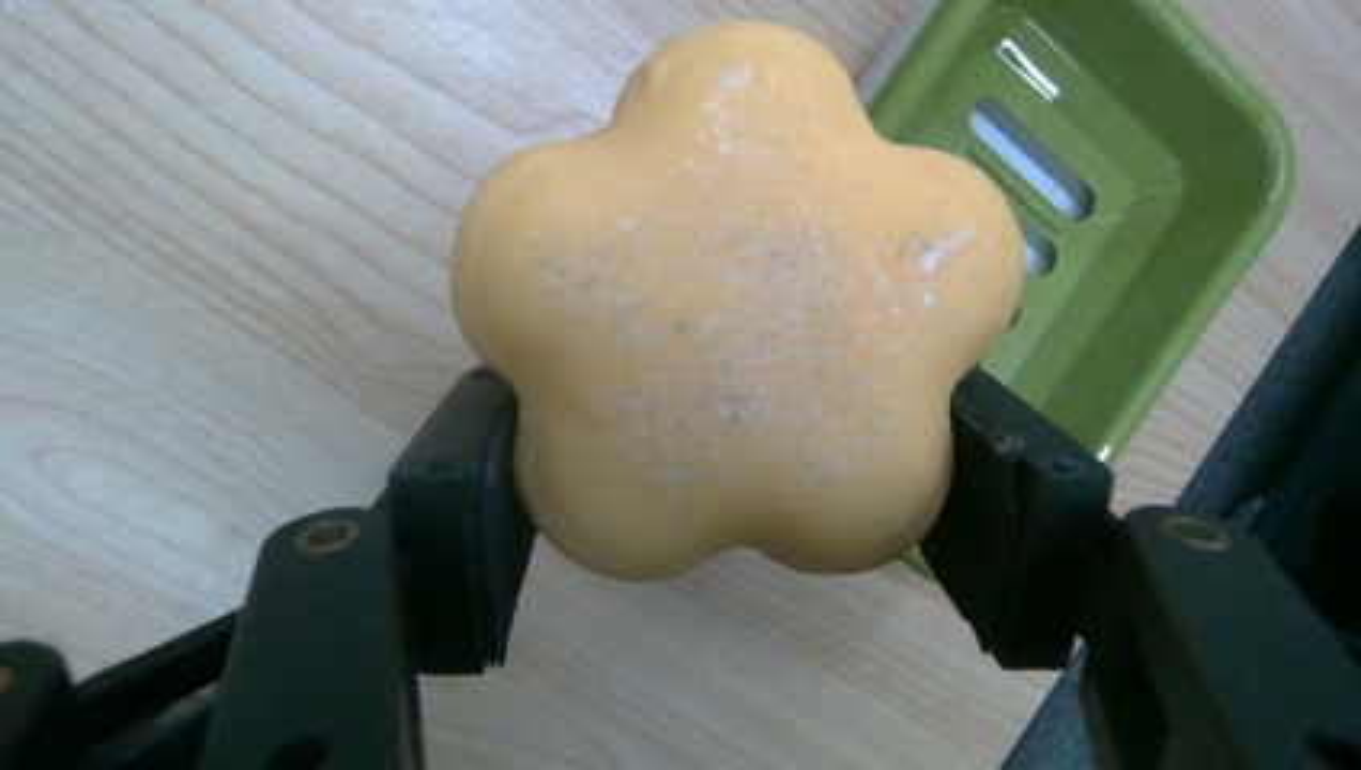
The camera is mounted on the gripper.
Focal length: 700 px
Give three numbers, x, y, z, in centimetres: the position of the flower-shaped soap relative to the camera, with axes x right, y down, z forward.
(0.6, -1.1, 6.9)
